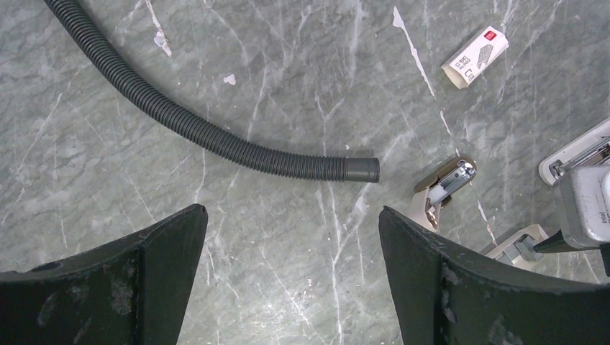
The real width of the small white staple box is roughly 0.03 m.
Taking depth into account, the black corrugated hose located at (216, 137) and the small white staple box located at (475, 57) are 0.26 m apart.
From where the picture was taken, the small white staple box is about 0.29 m away.
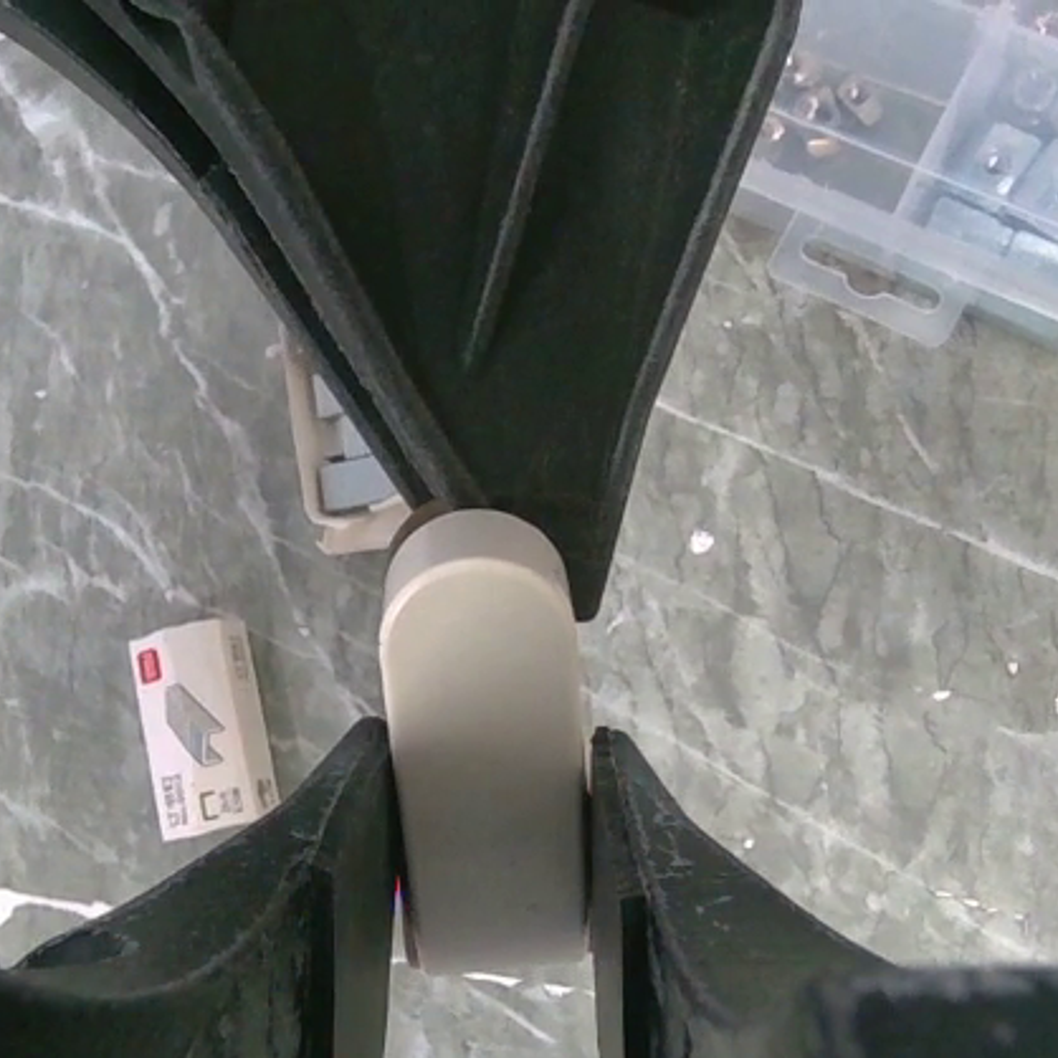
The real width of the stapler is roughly 0.02 m.
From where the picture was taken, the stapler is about 0.12 m away.
